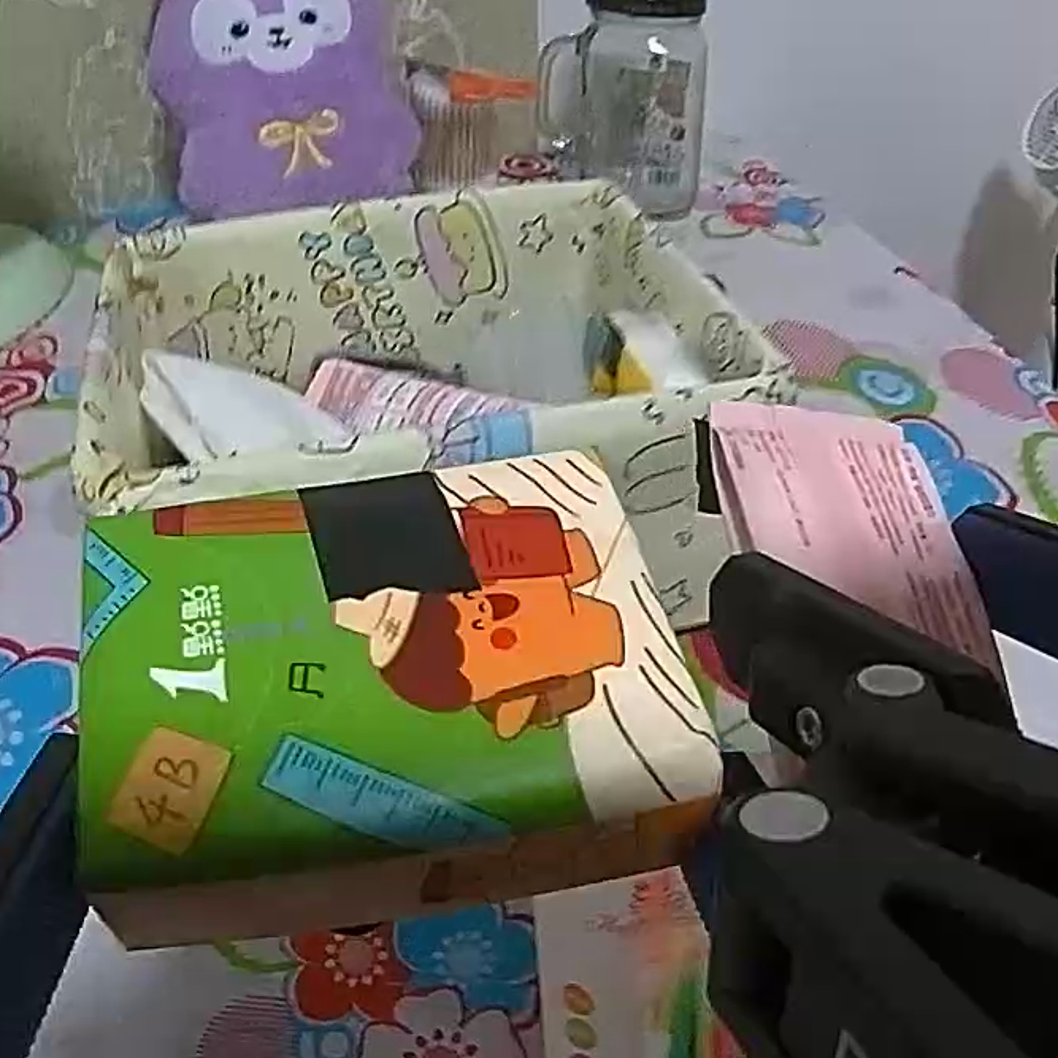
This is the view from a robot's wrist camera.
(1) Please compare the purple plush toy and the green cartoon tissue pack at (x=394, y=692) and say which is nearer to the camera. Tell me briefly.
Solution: The green cartoon tissue pack is closest.
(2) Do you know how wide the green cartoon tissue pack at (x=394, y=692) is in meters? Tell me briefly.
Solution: I'd say 0.069 metres.
